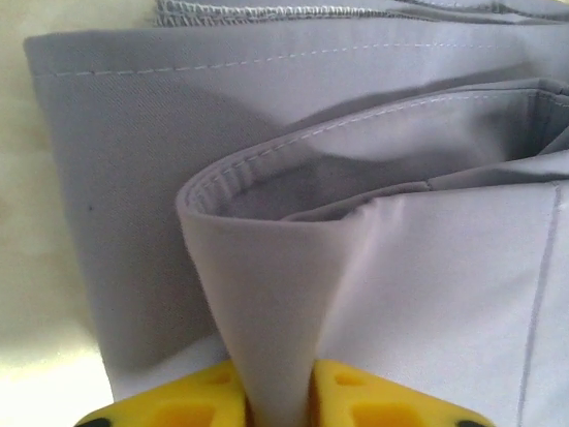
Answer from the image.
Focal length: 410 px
Prompt: When you look at this picture and think about how far things are from the camera, which would you say is nearer, the surface at (470, 2) or the surface at (123, 73)?
Response: The surface at (123, 73)

Prompt: does the surface at (178, 54) exceed 5 cm in distance from the camera
Response: Yes

Prompt: How far is the surface at (418, 111) from the surface at (568, 75) in cm? Roughly is fine.
Response: About 8 cm

Prompt: Is distance camera to the surface at (418, 111) smaller than 6 cm?
Response: No

Prompt: Is the surface at (202, 150) more remote from the camera than the surface at (568, 75)?
Response: No

